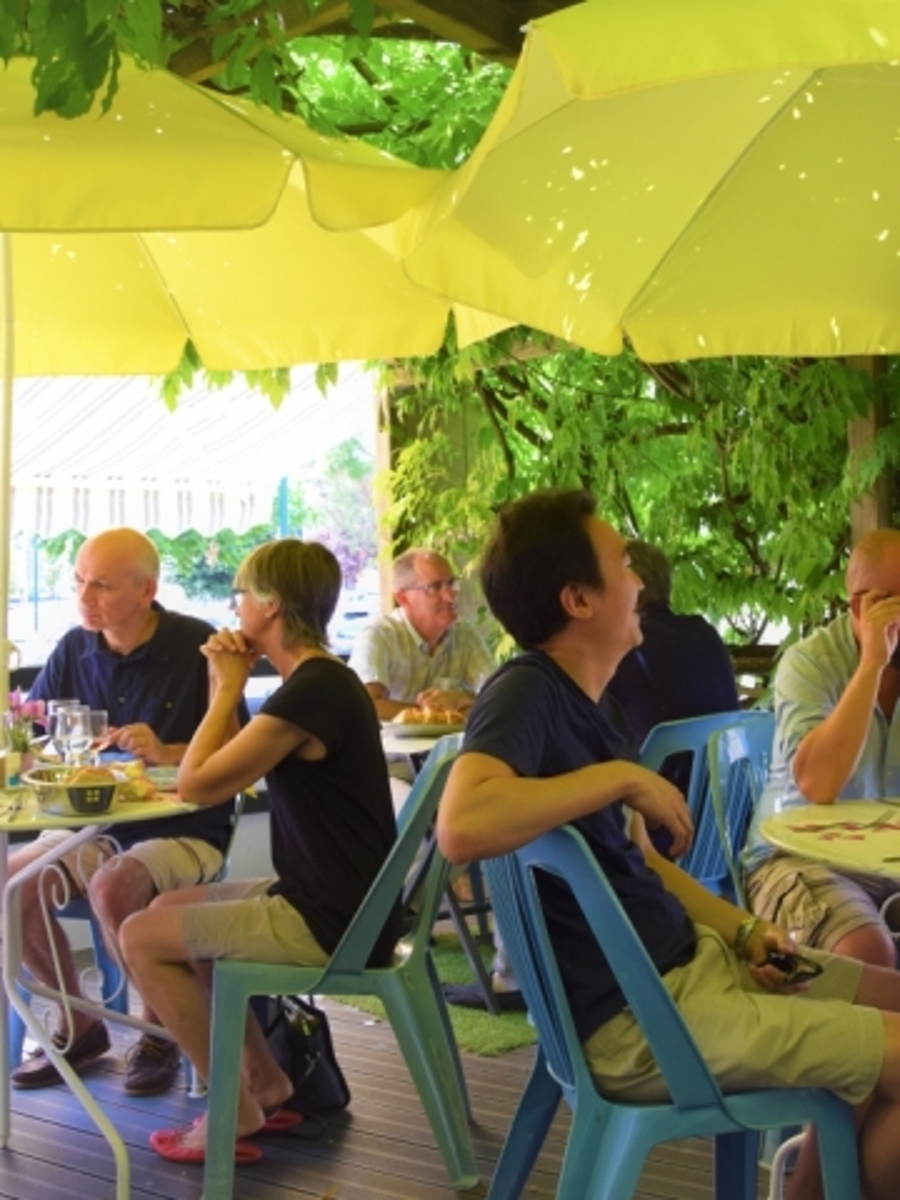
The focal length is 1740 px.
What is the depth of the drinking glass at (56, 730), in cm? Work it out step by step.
Edge pixels: (76, 699), (58, 758)
True size ≈ 13.6 cm
Size in pixels = √((76 - 58)² + (758 - 699)²) = 62 px
Depth = focal length · true size / size in pixels = 1740 · 13.6 / 62 = 381.7 cm
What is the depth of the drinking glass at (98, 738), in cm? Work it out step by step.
Edge pixels: (96, 709), (96, 761)
True size ≈ 11.5 cm
Size in pixels = 761 - 709 = 52 px
Depth = focal length · true size / size in pixels = 1740 · 11.5 / 52 = 384.8 cm
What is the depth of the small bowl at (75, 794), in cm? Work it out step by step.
Edge pixels: (24, 782), (116, 782)
True size ≈ 18.9 cm
Size in pixels = 116 - 24 = 92 px
Depth = focal length · true size / size in pixels = 1740 · 18.9 / 92 = 357.5 cm
